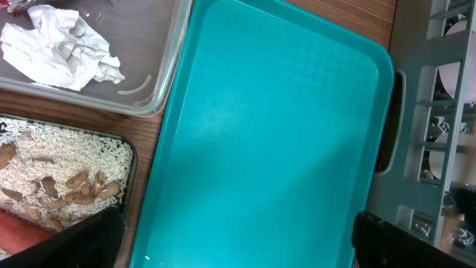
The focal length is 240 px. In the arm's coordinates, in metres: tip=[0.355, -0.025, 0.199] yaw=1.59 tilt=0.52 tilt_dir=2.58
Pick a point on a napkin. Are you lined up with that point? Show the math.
Napkin: pixel (56, 52)
Where the gripper would land: (187, 157)
Gap right in the picture ≈ -0.117 m
Gap up in the picture ≈ 0.101 m
Picture right, in the arm's axes = (cos(yaw), sin(yaw)) = (cos(1.59), sin(1.59)) = (-0.019, 1.000)
Picture up, in the arm's axes = (-sin(yaw), cos(yaw)) = (-1.000, -0.019)
Move = gap right × picture right + gap up × picture up = -0.117 × (-0.019, 1.000) + 0.101 × (-1.000, -0.019) = (-0.099, -0.119) m
Goal = tip + move = (0.355, -0.025) + (-0.099, -0.119) = (0.256, -0.144) m
Length of the move = √((-0.099)² + (-0.119)²) = 0.155 m
Lined up (within 0.02 m)? 0.155 ≥ 0.02, so no
